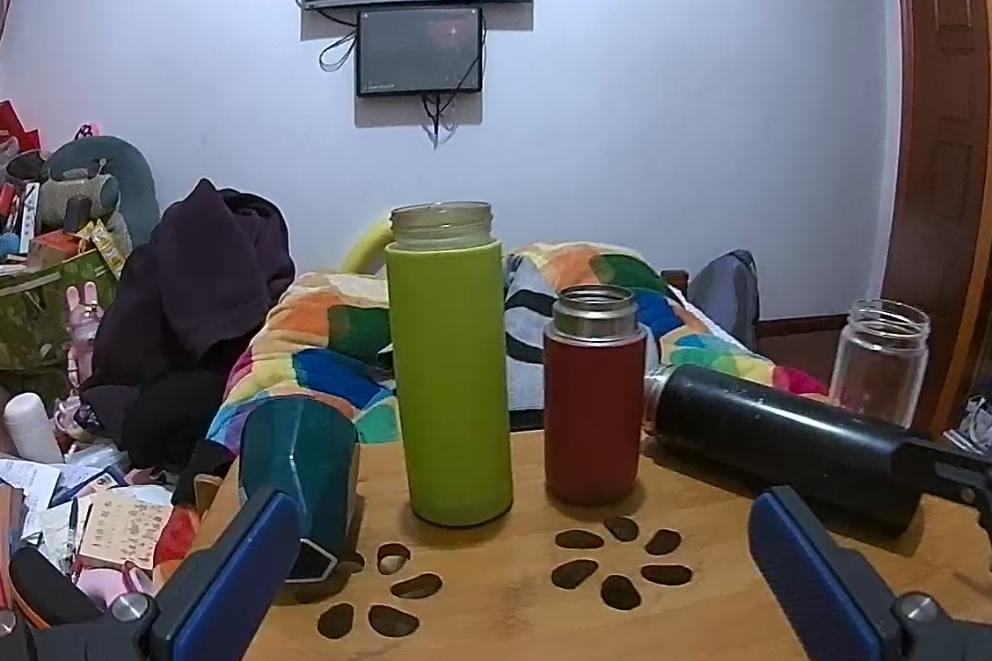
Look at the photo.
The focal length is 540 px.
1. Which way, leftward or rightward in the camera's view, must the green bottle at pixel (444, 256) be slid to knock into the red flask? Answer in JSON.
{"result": "rightward"}
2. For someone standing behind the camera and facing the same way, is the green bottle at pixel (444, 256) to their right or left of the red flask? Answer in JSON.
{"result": "left"}
